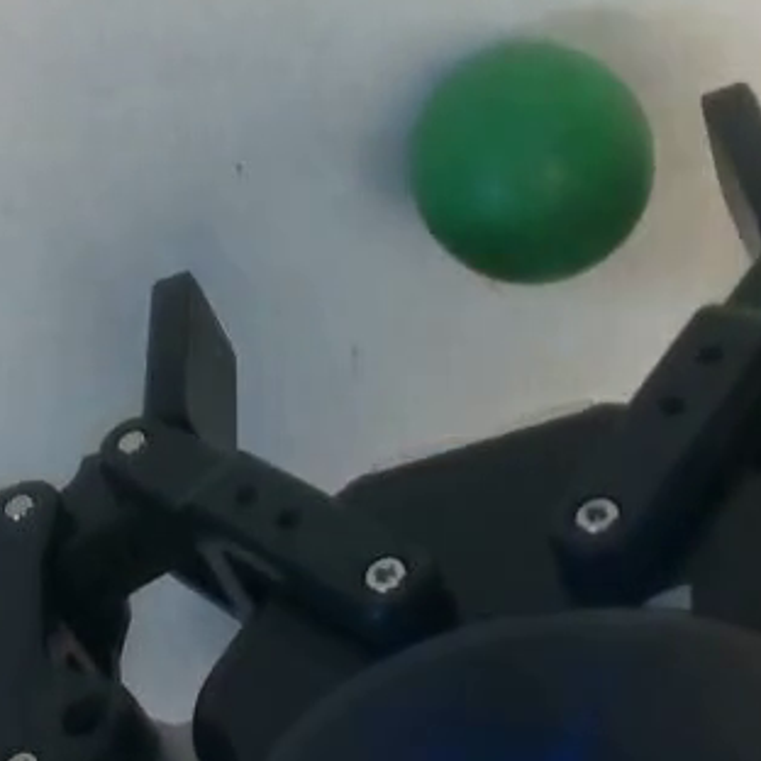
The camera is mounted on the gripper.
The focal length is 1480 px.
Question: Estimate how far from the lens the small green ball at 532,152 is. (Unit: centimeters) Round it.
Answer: About 25 centimeters.

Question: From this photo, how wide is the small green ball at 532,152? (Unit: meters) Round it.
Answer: I'd estimate 0.04 meters.

